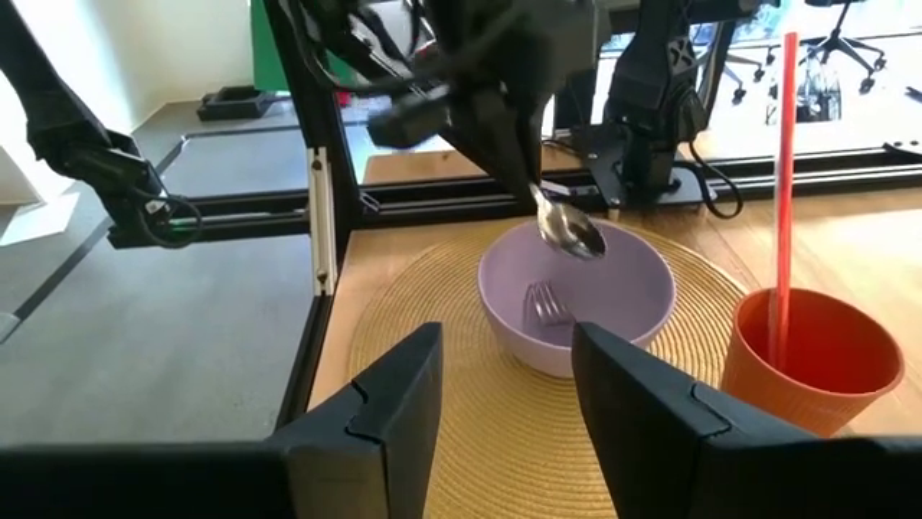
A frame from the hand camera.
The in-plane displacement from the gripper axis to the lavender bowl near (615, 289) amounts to 11.4 cm right and 10.8 cm down.
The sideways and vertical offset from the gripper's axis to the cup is 21.2 cm right and 10.3 cm down.
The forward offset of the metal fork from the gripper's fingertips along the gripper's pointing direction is 28.3 cm.
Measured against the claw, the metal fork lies right.
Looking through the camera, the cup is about 27.7 cm away.
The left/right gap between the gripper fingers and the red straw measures 18.3 cm right.
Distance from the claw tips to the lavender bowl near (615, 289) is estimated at 31.3 cm.
